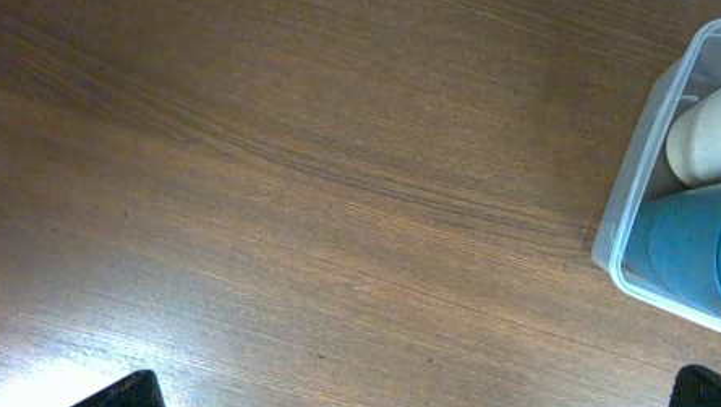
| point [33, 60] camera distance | 50 cm. |
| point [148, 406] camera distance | 9 cm. |
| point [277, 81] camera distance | 46 cm. |
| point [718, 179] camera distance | 32 cm. |
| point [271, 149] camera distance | 46 cm. |
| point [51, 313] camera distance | 49 cm. |
